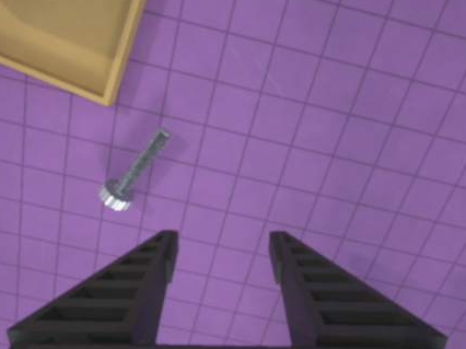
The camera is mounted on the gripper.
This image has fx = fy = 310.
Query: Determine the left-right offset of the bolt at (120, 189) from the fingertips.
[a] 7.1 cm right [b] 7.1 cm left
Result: [b]
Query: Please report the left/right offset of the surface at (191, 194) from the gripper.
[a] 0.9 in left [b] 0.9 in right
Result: [a]
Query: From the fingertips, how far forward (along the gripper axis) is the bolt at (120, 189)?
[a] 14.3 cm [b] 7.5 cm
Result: [b]
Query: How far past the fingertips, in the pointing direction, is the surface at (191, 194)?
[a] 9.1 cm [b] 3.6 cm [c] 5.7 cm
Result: [a]
